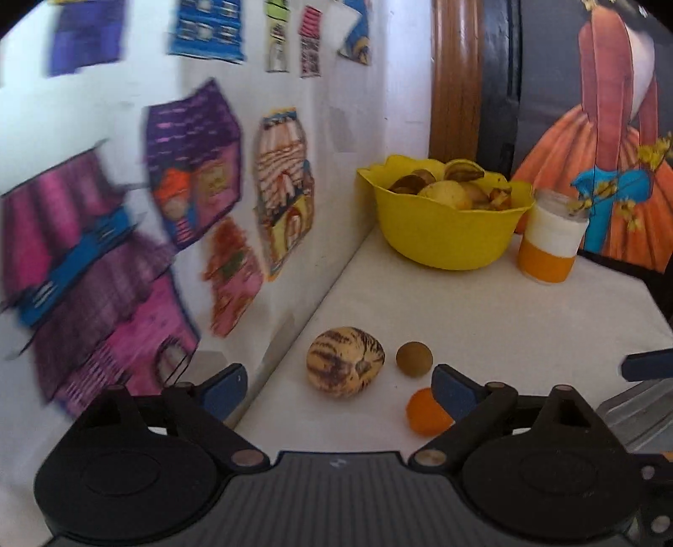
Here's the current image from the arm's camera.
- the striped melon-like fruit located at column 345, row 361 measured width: 1.9 in.
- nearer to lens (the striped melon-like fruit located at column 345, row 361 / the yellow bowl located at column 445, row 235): The striped melon-like fruit.
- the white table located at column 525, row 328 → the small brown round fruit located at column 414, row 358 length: 5.5 in.
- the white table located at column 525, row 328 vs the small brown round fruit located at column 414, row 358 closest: The small brown round fruit.
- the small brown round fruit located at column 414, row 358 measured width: 1.1 in.
